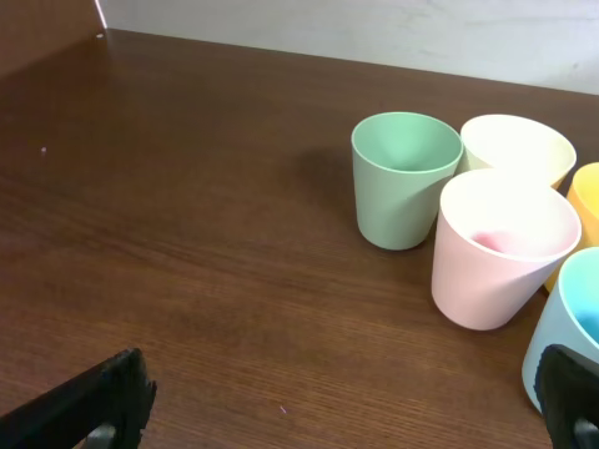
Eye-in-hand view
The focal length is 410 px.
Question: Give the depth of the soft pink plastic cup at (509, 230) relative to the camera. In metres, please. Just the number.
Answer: 0.270

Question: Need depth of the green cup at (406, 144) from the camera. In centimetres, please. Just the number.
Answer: 31.1

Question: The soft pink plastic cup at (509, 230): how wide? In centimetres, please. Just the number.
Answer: 9.8

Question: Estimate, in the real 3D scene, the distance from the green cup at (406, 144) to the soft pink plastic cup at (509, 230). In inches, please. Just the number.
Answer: 3.9

